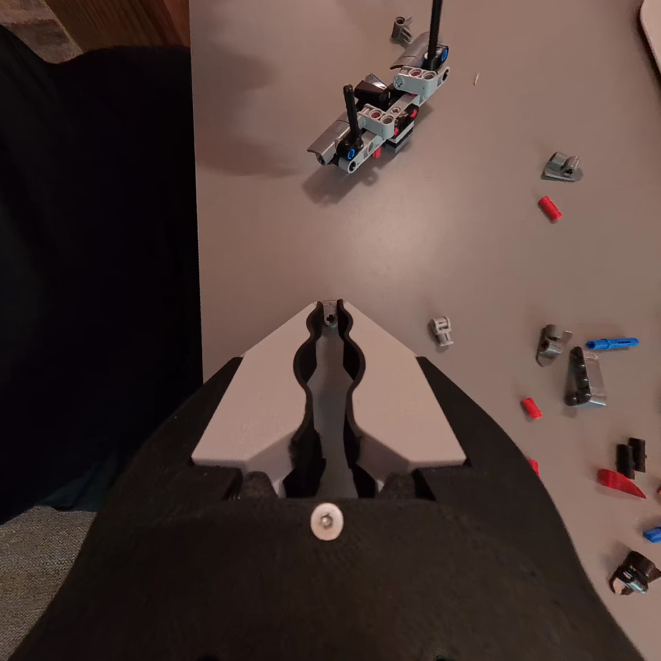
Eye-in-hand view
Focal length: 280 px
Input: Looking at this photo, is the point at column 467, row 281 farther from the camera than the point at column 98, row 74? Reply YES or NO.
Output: NO
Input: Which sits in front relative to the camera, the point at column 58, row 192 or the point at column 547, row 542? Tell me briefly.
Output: Should be the point at column 547, row 542.
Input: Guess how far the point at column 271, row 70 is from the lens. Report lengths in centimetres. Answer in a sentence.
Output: Its depth is about 18.4 cm.
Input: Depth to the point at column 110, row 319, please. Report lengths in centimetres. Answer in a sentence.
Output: I'd say 16.4 cm.
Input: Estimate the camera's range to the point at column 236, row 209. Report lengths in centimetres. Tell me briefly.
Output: 16.8 cm or so.
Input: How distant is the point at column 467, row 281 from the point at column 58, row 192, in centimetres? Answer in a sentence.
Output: My estimate is 22.1 cm.
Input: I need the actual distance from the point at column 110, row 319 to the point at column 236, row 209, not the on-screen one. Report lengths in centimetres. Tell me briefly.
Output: Roughly 9.9 cm in a straight line.
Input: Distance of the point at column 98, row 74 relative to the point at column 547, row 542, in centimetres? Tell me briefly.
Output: About 34.8 cm apart.
